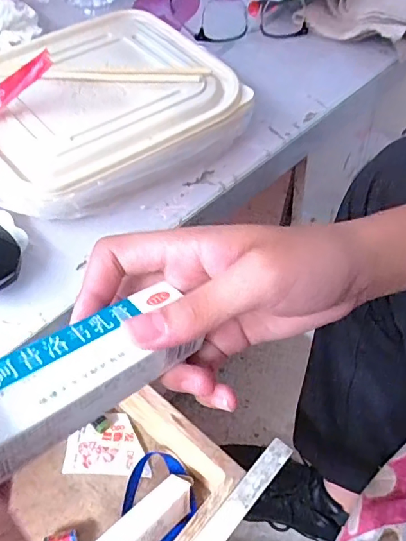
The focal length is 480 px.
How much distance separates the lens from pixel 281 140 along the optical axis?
0.458m

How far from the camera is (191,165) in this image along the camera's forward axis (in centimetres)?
41.0

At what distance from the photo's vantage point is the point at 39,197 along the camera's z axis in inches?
13.75

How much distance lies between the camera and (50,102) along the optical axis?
1.304 feet

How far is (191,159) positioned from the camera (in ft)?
1.338

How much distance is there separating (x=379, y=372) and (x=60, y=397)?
0.324 m

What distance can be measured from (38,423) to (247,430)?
1.896 ft

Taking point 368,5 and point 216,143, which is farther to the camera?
point 368,5

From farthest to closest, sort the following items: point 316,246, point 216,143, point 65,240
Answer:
point 216,143, point 65,240, point 316,246

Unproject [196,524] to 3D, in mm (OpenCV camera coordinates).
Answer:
(-5, 183, 332)

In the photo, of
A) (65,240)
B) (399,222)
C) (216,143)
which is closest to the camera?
(399,222)

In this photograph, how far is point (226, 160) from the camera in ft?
1.402

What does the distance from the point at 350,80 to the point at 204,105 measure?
233 mm

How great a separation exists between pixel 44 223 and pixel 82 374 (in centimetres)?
20.3

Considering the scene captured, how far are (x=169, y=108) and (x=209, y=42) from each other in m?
0.185

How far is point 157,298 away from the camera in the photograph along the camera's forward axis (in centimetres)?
23.3

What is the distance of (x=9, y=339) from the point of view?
0.312 metres

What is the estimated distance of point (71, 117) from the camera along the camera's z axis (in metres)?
0.389

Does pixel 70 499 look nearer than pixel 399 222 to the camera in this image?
No

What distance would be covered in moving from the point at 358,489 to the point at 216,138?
393 mm

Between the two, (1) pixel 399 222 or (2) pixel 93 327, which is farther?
(1) pixel 399 222

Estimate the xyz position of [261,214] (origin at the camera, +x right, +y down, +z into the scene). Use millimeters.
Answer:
(82, -79, 688)

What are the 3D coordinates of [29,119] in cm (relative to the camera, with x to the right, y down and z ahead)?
(-13.7, -11.9, 38.5)
